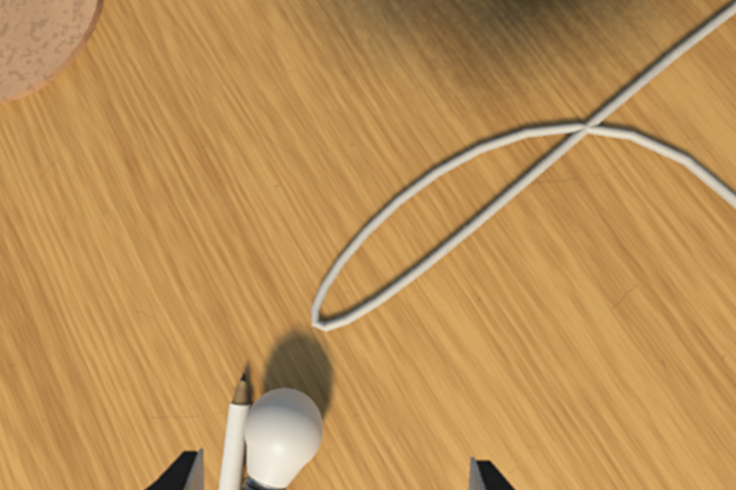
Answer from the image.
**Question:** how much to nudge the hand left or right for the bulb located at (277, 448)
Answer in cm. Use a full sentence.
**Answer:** Relative to the jaws, the side-to-side position of the bulb located at (277, 448) is 1.9 cm left.

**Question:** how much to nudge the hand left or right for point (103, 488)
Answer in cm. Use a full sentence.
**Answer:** Relative to the jaws, the side-to-side position of point (103, 488) is 8.5 cm left.

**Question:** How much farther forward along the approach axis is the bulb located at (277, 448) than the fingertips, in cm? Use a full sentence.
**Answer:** Counting only the direction the gripper points, the bulb located at (277, 448) is ahead of the jaw tips by 8.1 cm.

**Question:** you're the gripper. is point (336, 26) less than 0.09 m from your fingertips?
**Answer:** No.

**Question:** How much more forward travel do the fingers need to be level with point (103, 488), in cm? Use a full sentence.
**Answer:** In the pointing direction, the distance still to close between the jaws and point (103, 488) is 10.7 cm.

